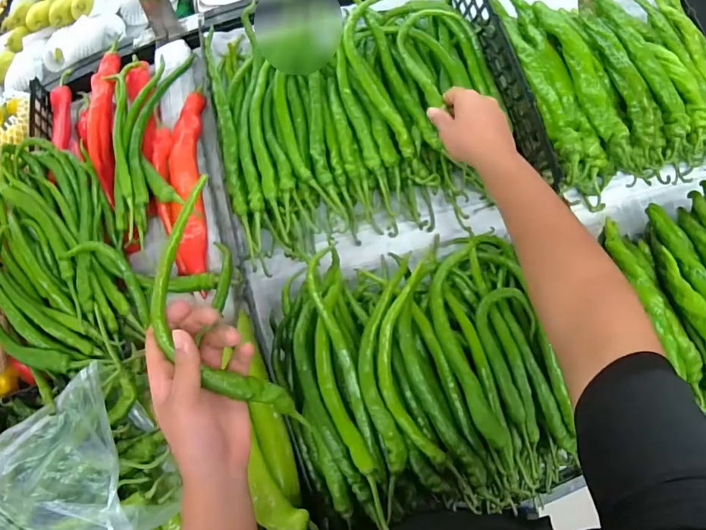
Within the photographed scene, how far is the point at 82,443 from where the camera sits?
37.8 centimetres

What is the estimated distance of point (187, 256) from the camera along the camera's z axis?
57.5 cm

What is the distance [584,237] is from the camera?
355 millimetres

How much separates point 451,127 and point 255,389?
33.9 centimetres

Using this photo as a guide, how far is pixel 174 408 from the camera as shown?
315 millimetres

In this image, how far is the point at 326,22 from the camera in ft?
1.98

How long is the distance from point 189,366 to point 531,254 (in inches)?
11.55

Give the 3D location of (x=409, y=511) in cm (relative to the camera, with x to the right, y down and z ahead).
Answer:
(5.5, 26.0, 44.2)

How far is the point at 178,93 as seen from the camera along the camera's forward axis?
612mm

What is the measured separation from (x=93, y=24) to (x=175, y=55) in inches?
8.00

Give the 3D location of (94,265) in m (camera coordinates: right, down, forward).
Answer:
(-0.323, 0.000, 0.520)

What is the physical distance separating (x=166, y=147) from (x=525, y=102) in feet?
1.55

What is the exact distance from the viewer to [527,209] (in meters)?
0.39

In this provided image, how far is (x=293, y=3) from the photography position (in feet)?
1.96

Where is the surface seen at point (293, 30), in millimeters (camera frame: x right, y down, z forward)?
(-87, -326, 592)

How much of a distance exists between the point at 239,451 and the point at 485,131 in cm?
38.2

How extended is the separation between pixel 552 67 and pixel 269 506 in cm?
61.7

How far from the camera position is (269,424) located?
48.6 cm
